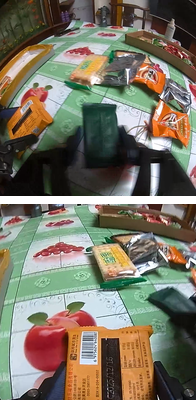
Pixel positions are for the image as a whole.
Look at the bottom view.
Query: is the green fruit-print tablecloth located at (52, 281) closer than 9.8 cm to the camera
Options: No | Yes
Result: No
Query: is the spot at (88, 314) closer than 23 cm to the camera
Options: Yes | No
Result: Yes
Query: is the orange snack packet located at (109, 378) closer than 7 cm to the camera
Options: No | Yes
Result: No
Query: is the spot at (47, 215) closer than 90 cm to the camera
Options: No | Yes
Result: Yes
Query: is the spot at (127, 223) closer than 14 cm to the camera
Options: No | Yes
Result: No
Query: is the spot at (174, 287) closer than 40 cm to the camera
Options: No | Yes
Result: Yes
